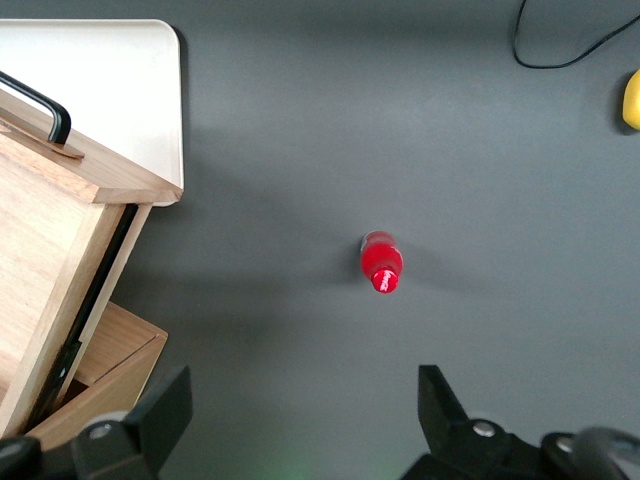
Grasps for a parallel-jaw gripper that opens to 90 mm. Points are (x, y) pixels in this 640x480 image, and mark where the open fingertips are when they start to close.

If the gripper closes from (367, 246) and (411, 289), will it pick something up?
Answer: Yes

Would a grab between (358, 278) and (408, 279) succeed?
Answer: Yes

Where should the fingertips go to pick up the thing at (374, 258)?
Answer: [[358, 267], [408, 276]]

